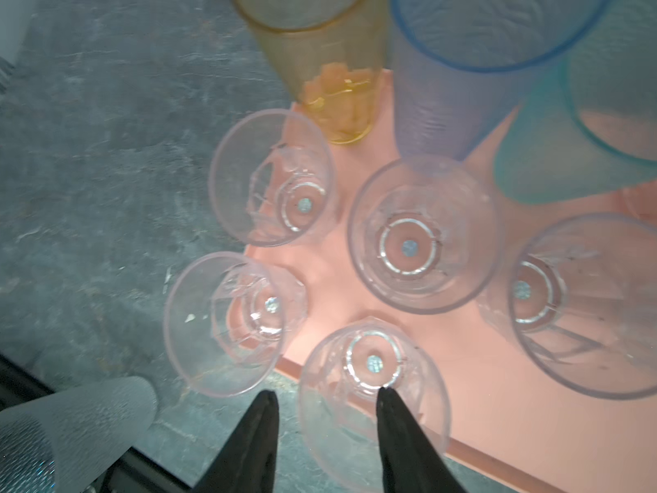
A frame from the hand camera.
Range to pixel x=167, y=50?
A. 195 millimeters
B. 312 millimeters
B
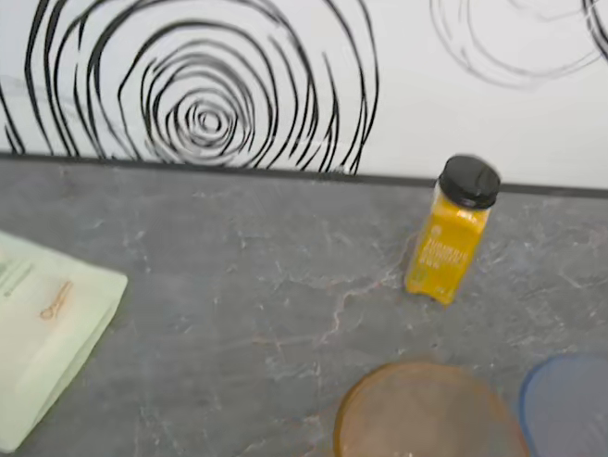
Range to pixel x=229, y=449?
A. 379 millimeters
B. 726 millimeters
A
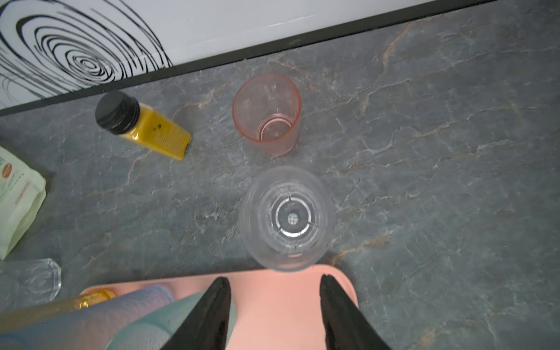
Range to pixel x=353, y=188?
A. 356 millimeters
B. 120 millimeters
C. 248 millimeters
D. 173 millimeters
C
